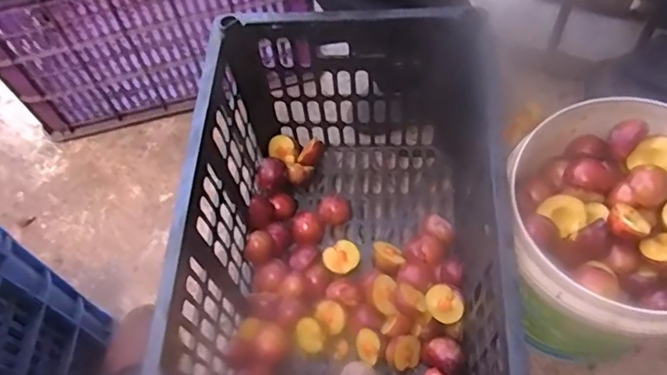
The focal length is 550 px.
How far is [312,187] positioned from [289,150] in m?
0.07

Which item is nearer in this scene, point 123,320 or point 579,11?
point 123,320

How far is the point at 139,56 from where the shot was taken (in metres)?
0.92

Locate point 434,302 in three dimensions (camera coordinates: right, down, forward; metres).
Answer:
(0.129, 0.149, 0.690)

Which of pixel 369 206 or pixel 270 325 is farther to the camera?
pixel 369 206

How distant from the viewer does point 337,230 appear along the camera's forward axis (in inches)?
34.27

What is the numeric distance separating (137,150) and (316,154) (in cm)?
34.1

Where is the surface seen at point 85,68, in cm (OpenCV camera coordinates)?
(-39.0, -18.4, 89.8)

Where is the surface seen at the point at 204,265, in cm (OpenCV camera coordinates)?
(-14.6, 9.0, 62.1)

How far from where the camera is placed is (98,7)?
81.8cm

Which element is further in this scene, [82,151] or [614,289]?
[82,151]

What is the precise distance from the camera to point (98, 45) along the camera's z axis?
0.87 metres

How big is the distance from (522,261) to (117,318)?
0.59 metres

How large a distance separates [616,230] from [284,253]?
18.07 inches

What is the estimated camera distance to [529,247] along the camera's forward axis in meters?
0.55

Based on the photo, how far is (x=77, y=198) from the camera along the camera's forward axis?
3.154 feet

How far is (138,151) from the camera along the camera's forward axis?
3.295 feet

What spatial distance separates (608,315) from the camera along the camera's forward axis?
0.52 meters

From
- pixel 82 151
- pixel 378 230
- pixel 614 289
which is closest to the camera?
pixel 614 289

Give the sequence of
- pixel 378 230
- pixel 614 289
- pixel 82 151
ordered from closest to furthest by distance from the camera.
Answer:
pixel 614 289
pixel 378 230
pixel 82 151

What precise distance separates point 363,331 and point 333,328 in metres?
0.04

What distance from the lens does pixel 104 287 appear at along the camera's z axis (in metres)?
0.86

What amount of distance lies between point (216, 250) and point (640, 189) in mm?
485
